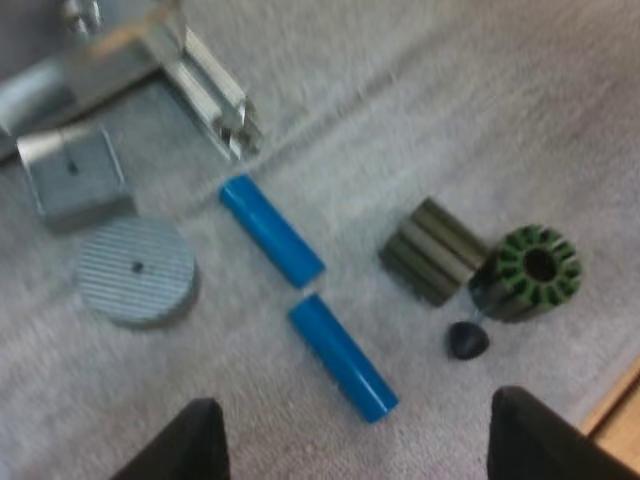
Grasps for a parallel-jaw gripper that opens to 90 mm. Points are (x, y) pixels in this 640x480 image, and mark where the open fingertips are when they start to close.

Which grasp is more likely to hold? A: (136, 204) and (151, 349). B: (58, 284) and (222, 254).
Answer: B

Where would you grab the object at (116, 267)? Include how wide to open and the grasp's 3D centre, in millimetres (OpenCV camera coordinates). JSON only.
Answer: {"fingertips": [[69, 319], [212, 245]], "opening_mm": 72, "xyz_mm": [-89, 14, 286]}

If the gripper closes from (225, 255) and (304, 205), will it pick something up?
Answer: Yes

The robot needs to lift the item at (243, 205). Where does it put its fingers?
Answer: [[238, 258], [301, 212]]

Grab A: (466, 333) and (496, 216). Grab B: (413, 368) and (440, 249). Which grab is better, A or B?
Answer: A

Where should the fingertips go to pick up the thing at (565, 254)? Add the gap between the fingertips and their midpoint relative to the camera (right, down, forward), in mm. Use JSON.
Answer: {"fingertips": [[452, 340], [475, 225]], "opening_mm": 62, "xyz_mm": [66, 15, 304]}

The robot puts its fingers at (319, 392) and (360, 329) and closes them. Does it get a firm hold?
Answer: Yes

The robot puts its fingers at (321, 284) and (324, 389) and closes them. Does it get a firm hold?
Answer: No

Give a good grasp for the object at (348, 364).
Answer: [[307, 384], [373, 334]]

